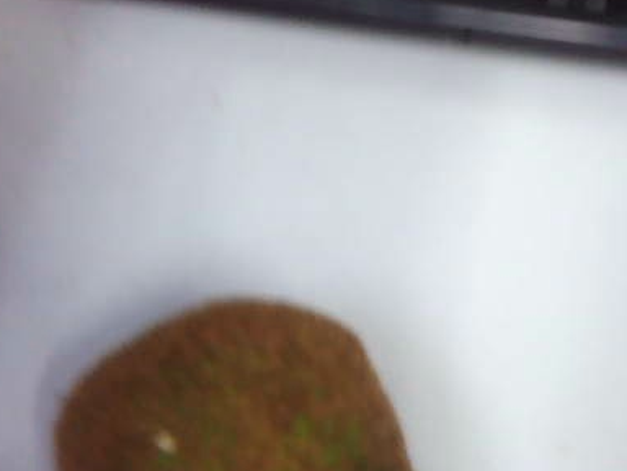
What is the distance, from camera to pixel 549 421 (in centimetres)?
16.6

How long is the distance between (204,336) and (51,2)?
0.11 meters

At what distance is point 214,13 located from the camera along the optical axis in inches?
7.65

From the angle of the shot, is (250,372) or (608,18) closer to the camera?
(250,372)

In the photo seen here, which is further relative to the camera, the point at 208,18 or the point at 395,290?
the point at 208,18

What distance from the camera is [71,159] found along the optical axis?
17.6cm

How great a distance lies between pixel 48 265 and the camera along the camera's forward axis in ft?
0.55

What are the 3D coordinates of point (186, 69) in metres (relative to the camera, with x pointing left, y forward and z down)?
(0.030, 0.188, -0.040)

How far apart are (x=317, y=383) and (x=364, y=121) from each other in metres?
0.09

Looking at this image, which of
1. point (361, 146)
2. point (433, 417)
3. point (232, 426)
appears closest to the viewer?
point (232, 426)

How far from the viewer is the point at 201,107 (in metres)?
0.18

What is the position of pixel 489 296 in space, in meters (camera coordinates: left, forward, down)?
(-0.042, 0.175, 0.015)

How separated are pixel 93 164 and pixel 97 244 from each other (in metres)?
0.02

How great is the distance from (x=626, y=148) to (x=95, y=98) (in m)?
0.14

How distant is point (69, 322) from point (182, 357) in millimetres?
56

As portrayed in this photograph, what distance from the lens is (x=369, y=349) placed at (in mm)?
168

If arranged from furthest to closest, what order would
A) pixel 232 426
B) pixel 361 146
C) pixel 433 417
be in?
pixel 361 146 → pixel 433 417 → pixel 232 426

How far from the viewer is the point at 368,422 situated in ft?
0.39

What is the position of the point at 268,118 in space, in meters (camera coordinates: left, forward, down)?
(0.011, 0.186, -0.029)

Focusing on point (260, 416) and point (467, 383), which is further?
point (467, 383)

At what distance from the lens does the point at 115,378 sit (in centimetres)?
11.8

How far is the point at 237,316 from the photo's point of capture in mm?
124

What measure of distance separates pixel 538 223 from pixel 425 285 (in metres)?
0.04
